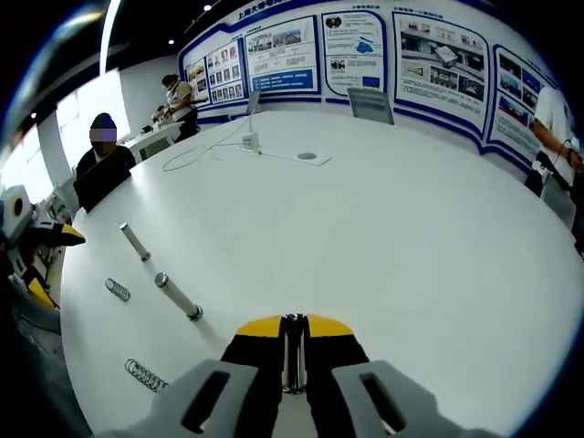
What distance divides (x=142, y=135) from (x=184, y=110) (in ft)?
2.49

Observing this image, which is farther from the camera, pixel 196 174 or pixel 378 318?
pixel 196 174

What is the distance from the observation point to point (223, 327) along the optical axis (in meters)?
0.14

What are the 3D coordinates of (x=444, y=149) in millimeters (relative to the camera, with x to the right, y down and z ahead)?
(553, -284, 509)

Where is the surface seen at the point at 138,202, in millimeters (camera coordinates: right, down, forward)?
(-351, -53, 320)

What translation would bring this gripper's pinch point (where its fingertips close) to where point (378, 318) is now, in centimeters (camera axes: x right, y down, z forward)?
(6.5, 1.6, 1.1)

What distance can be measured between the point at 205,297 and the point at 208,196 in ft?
0.63

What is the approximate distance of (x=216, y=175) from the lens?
0.36m

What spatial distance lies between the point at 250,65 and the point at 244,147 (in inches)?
104.78

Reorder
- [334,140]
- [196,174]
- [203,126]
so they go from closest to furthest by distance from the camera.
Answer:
[196,174]
[334,140]
[203,126]

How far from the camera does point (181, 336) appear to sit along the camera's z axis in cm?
12.8

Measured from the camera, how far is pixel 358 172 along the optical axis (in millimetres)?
330

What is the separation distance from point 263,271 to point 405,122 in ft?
6.70

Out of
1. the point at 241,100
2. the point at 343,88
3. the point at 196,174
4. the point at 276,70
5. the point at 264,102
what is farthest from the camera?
the point at 241,100

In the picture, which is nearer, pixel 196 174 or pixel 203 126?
pixel 196 174

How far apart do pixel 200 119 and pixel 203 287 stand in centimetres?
459.8

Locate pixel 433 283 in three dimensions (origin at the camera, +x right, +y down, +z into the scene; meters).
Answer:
(0.141, 0.059, 0.152)

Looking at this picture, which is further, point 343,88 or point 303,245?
point 343,88

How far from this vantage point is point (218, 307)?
6.00 inches

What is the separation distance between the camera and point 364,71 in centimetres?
137.6

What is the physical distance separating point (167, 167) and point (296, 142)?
1.259 ft

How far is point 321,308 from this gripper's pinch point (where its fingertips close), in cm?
3.1

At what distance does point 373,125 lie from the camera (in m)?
0.68

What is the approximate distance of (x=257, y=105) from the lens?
7.923ft

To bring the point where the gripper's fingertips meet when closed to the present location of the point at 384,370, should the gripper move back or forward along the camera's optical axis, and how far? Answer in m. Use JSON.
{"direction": "back", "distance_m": 0.077}

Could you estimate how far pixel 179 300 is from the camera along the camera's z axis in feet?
0.40

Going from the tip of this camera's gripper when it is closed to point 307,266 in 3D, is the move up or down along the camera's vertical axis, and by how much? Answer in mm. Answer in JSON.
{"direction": "up", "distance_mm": 22}
